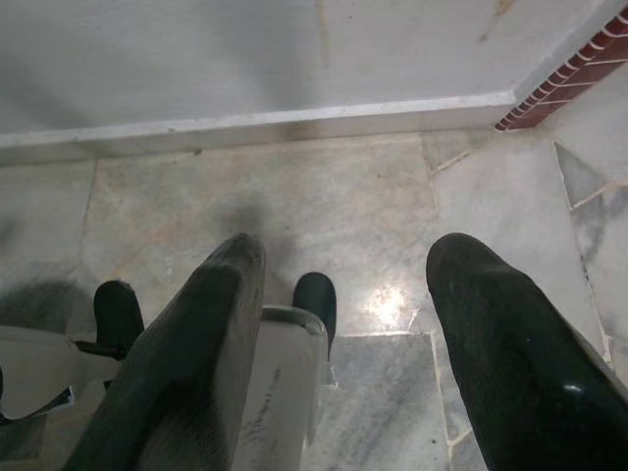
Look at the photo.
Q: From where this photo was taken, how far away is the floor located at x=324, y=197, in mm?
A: About 651 mm from the camera.
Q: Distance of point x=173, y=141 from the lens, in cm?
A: The camera is 60.4 cm from point x=173, y=141.
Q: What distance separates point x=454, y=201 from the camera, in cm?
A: About 64.5 cm from the camera.
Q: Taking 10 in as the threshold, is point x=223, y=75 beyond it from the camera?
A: yes
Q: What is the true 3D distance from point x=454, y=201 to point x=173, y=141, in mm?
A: It comes to 454 mm.
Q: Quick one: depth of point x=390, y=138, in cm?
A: 65.4 cm, roughly.
